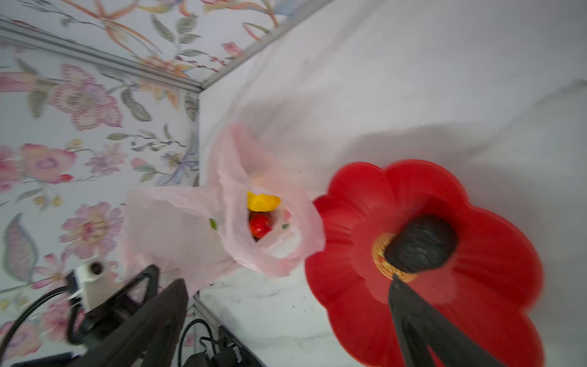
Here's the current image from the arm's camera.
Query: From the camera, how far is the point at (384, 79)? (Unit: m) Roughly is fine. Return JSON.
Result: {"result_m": 0.29}
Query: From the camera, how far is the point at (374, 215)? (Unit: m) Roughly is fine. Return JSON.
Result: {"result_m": 0.30}
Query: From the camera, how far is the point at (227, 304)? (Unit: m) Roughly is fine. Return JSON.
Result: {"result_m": 0.60}
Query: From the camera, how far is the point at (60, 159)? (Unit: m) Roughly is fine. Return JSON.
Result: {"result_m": 0.55}
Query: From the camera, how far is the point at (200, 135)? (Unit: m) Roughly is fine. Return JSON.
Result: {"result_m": 0.74}
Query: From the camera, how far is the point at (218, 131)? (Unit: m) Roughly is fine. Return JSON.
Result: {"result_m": 0.64}
